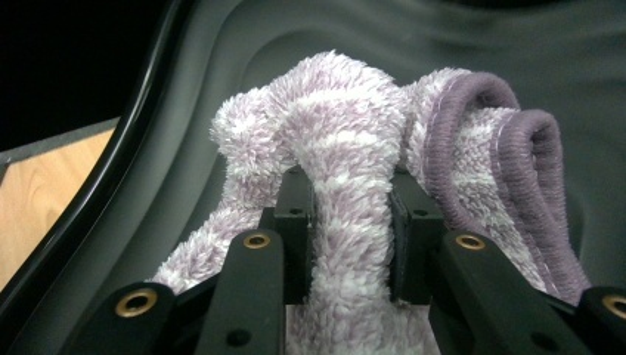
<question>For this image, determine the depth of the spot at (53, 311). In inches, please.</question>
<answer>4.8 in</answer>
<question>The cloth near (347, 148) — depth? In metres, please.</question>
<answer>0.094 m</answer>
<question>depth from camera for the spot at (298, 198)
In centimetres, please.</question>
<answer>8.7 cm</answer>
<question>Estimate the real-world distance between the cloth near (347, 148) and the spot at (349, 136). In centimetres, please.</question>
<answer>0.4 cm</answer>
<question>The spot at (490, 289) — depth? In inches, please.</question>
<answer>2.3 in</answer>
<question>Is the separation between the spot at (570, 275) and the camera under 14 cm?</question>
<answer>Yep</answer>
